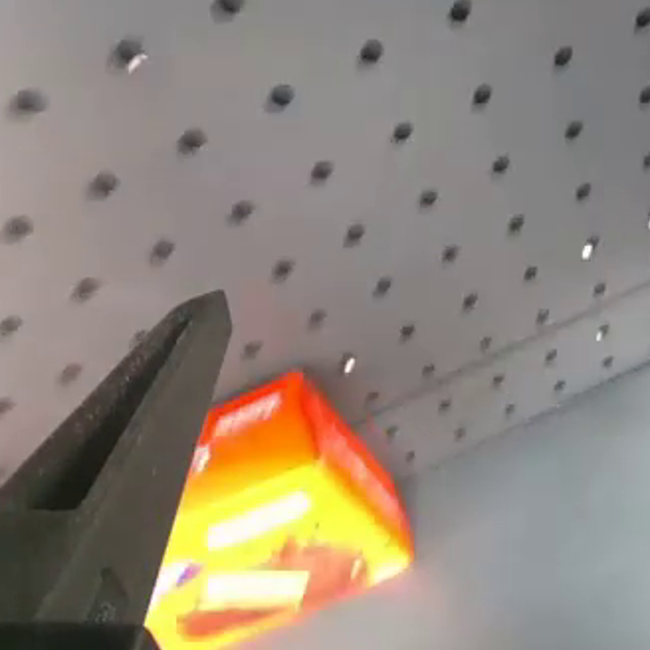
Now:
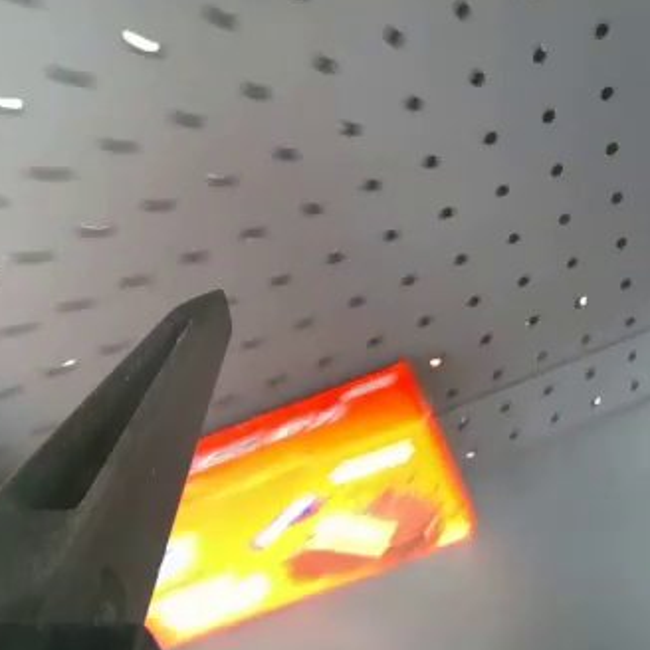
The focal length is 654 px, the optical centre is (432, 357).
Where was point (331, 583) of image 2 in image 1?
[241, 635]
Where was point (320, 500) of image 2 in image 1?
[199, 562]
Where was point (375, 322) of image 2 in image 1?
[246, 327]
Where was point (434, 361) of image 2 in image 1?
[348, 362]
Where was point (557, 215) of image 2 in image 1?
[489, 162]
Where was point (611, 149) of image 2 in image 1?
[562, 60]
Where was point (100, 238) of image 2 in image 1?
out of view
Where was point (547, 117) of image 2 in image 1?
[460, 17]
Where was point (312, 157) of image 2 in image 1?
[80, 107]
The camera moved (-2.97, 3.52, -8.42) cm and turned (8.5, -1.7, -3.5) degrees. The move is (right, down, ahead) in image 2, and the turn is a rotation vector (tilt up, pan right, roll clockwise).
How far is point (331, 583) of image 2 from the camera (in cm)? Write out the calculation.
In image 1: (241, 635)
Lens distortion: small
Without the rotation = (241, 635) rotated by (-8.5, 1.7, 3.5) degrees = (227, 742)
Shift in y = 742 - 583 = 159 px
Pixels from centre = 742 - 357 = 385 px
Depth = (focal length * move down - pixels from centre * move ahead) / shift = (654 * 3.52 - 385 * (-8.42)) / 159 = (2302.08 - (-3241.7)) / 159 = 5543.78 / 159 = 34.9 cm
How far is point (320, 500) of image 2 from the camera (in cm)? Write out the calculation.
In image 1: (199, 562)
Lens distortion: small
Without the rotation = (199, 562) rotated by (-8.5, 1.7, 3.5) degrees = (192, 656)
Shift in y = 656 - 500 = 156 px
Pixels from centre = 656 - 357 = 299 px
Depth = (focal length * move down - pixels from centre * move ahead) / shift = (654 * 3.52 - 299 * (-8.42)) / 156 = (2302.08 - (-2517.58)) / 156 = 4819.66 / 156 = 30.9 cm
